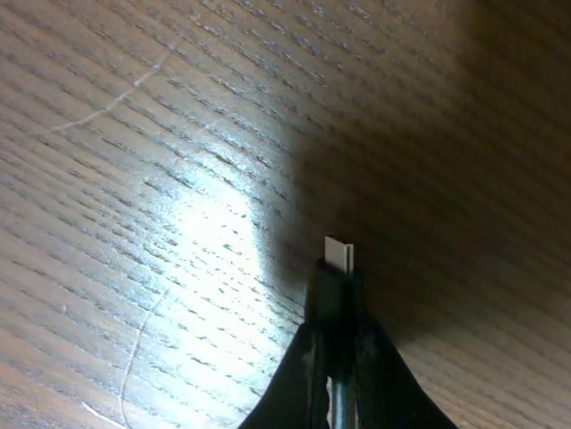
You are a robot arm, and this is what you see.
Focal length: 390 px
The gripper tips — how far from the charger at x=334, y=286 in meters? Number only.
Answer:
0.019
